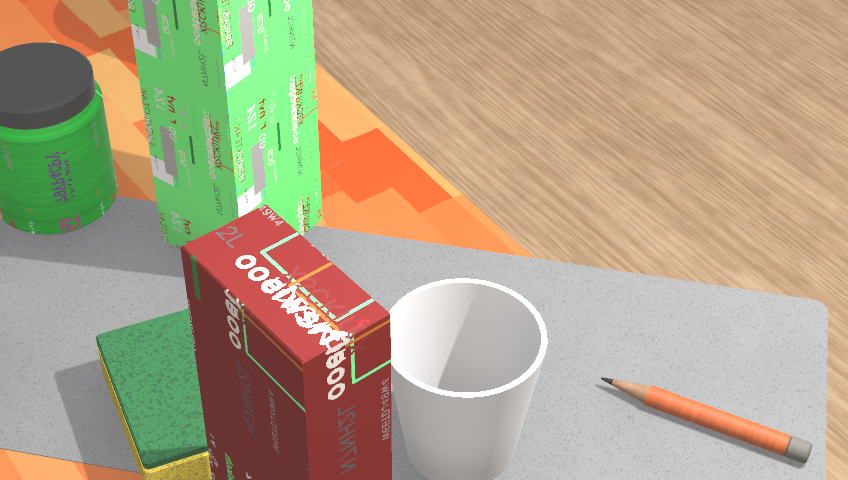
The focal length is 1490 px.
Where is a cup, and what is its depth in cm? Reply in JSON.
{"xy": [465, 358], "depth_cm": 78.1}
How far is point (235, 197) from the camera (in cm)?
82.6
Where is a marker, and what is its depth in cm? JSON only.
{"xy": [717, 420], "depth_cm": 78.4}
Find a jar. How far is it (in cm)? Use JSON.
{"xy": [52, 141], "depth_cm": 84.9}
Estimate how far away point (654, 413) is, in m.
0.800
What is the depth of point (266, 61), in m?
0.796
